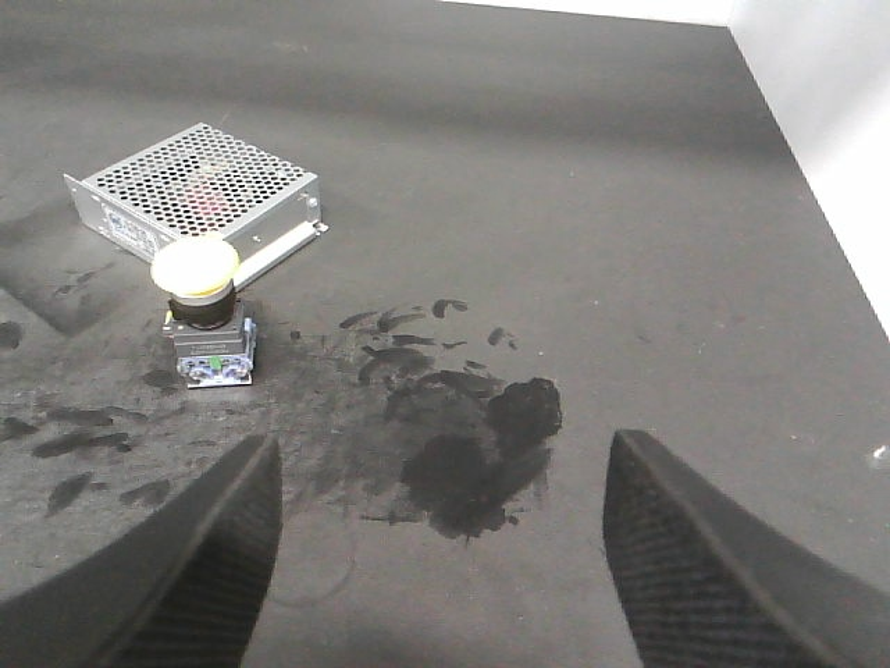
The yellow-capped push-button switch at (x=202, y=298) is to the right of the end effector, true? Answer: No.
Approach-axis distance from fingertips to the yellow-capped push-button switch at (x=202, y=298), please. Report lengths in centimeters. Round it. Reply in plain English. Answer: Around 20 centimeters forward.
